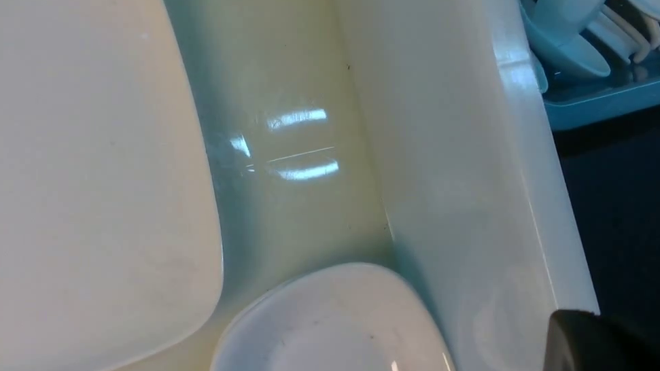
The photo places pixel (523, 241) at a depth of 9.7 inches.
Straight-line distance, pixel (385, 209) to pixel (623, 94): 5.7 inches.
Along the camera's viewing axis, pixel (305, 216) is 13.9 inches out.
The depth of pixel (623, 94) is 12.5 inches.
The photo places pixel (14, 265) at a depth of 12.8 inches.
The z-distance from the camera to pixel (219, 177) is 13.7 inches.
